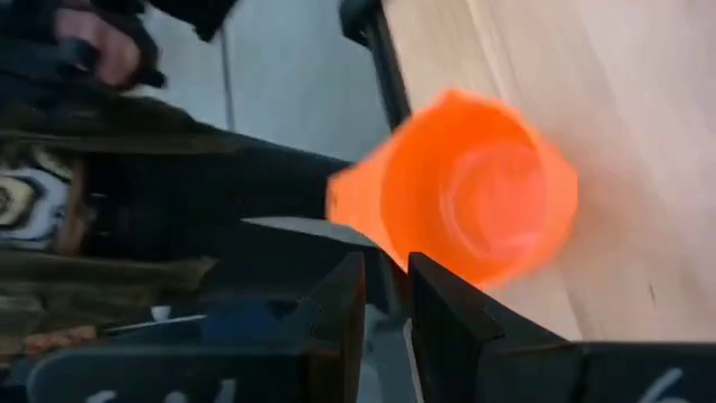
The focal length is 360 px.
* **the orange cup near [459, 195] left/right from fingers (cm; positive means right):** +5
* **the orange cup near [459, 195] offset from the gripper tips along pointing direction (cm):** 10
